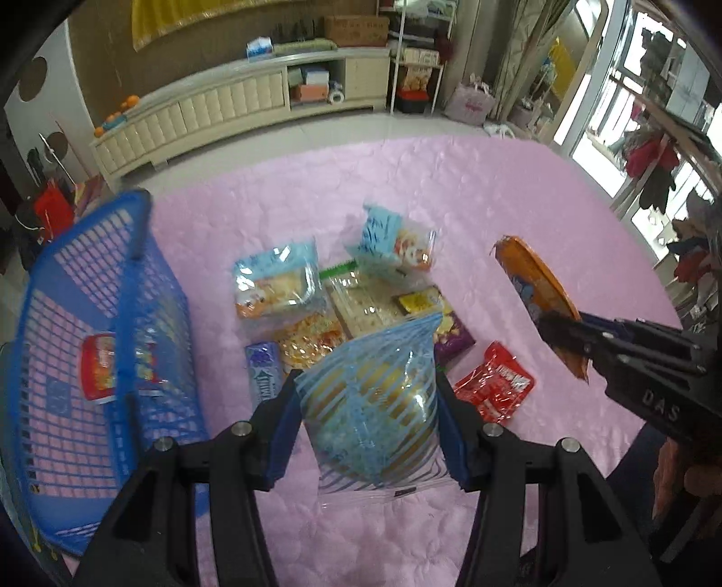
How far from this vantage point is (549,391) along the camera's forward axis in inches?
8.54

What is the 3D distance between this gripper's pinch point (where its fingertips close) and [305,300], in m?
0.11

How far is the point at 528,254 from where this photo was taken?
144 millimetres

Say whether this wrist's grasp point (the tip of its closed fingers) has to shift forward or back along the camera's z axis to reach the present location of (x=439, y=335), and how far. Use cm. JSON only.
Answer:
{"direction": "forward", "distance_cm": 9.8}

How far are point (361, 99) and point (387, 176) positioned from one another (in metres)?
1.34

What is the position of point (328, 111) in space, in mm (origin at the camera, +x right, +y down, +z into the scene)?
(-206, -1069, 1269)

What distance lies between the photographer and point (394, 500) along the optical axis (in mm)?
167

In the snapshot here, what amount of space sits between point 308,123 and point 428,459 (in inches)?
62.05

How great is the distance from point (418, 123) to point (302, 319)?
1.54 m

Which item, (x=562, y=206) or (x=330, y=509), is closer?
(x=330, y=509)

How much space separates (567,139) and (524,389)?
6.184 ft

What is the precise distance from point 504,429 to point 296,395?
0.245 ft

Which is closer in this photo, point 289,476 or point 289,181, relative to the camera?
point 289,476

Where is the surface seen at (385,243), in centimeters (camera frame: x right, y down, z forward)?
(1.7, -5.0, 23.3)

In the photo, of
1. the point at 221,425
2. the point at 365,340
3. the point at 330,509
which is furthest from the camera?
the point at 221,425

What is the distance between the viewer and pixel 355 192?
0.33 metres

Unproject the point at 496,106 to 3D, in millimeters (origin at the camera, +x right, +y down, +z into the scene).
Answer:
(870, -1304, 1346)

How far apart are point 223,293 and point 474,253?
27.4cm

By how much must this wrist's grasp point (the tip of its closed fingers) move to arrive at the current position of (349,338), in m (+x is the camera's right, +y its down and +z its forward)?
(-0.013, -0.005, 0.100)

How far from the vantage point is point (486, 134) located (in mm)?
1356

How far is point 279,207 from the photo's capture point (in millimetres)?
311

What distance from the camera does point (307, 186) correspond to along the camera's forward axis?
333mm

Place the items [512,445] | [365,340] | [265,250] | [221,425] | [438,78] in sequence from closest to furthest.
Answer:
1. [512,445]
2. [365,340]
3. [221,425]
4. [265,250]
5. [438,78]

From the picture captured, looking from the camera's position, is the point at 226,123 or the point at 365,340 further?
the point at 226,123

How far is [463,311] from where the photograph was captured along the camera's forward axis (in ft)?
0.84

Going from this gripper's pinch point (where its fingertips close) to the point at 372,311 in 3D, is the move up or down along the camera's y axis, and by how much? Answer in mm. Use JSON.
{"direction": "up", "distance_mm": 27}

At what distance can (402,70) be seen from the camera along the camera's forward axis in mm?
1121
